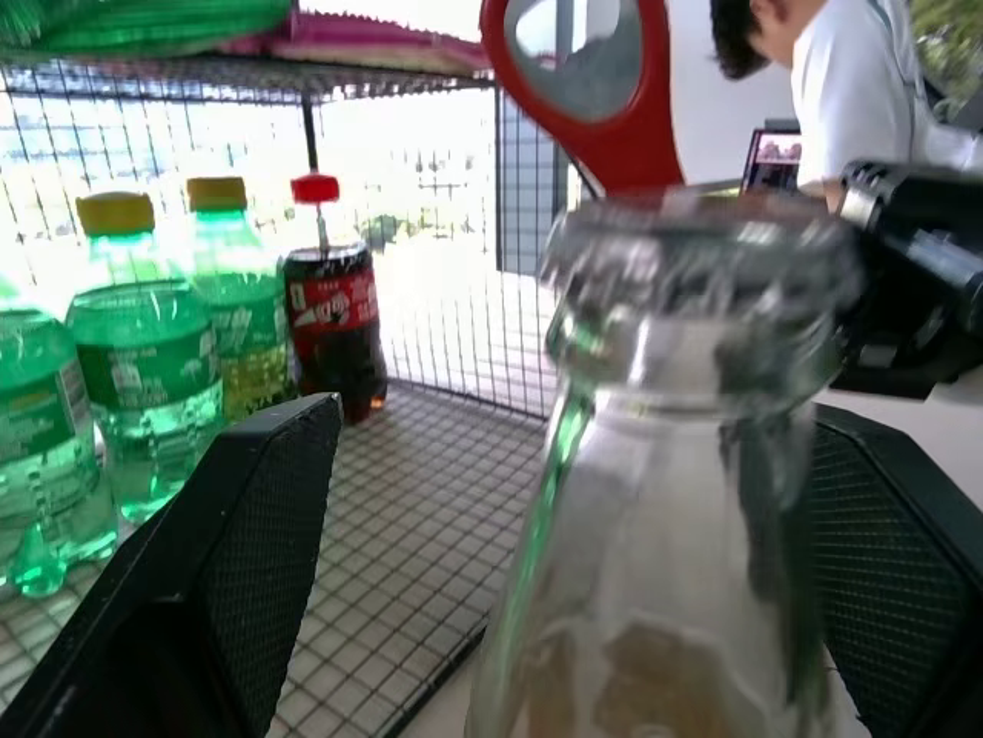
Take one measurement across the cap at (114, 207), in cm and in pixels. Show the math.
Real size ≈ 1.8 cm
Edges: (114, 192), (116, 233)
Apparent size = √((116 - 114)² + (233 - 192)²) = 41 px
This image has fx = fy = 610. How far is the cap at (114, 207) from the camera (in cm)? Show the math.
Distance = focal length × real size / apparent size = 610 × 1.8 / 41 = 26.8 cm
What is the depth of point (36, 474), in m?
0.242
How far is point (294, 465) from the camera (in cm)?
7.8
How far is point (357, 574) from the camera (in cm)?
27.0
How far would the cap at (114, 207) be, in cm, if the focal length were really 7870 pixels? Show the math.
Distance = focal length × real size / apparent size = 7870 × 1.8 / 41 = 345.5 cm
